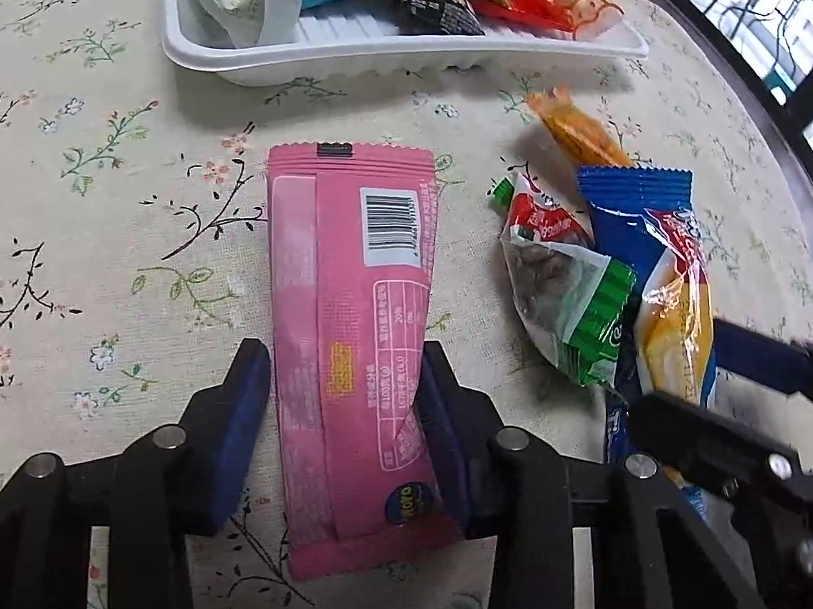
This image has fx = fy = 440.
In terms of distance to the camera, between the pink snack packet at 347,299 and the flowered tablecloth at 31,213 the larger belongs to the flowered tablecloth.
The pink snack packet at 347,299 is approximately 35 mm in width.
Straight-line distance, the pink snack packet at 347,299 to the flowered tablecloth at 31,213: 125 mm.
